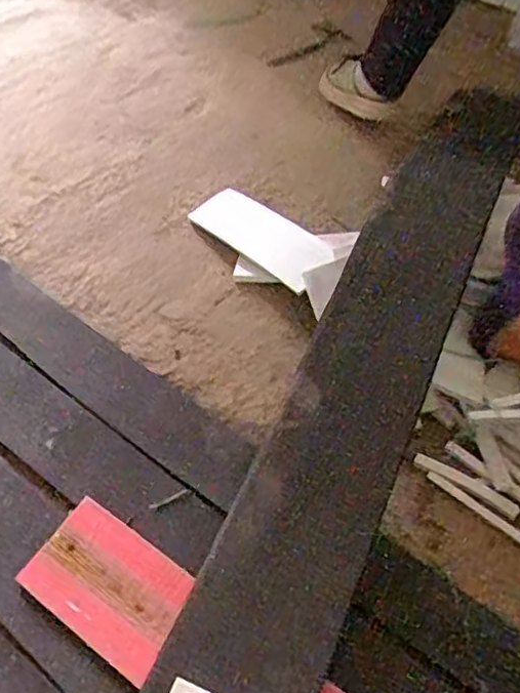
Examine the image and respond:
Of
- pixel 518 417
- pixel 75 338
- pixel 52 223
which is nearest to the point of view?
pixel 518 417

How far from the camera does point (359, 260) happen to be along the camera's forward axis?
88.7 cm

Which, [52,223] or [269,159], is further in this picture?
[269,159]

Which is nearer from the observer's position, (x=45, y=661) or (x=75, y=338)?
(x=45, y=661)

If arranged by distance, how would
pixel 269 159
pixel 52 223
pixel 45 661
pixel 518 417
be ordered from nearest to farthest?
pixel 45 661 < pixel 518 417 < pixel 52 223 < pixel 269 159

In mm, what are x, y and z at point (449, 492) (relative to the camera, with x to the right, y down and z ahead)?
(239, 185, 815)

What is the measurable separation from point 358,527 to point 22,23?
58.64 inches

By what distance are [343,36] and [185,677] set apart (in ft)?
4.571

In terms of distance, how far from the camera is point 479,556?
2.540 feet

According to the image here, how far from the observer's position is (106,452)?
0.847 metres

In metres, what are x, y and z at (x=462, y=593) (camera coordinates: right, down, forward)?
(0.236, 0.288, 0.750)

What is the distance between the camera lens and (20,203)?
3.762 ft

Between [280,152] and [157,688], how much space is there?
0.946 m

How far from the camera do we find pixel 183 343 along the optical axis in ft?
3.212

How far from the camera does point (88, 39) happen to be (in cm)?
157.9

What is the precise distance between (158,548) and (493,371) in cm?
49.6

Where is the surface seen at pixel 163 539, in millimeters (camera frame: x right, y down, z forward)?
(-117, 236, 770)

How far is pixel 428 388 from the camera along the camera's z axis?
2.846 ft

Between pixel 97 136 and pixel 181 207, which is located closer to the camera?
pixel 181 207

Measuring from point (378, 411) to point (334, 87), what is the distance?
29.81 inches

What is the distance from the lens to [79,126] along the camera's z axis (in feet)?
4.309

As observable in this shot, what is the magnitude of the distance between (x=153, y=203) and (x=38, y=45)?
2.275 ft

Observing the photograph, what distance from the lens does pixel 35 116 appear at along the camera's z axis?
52.36 inches
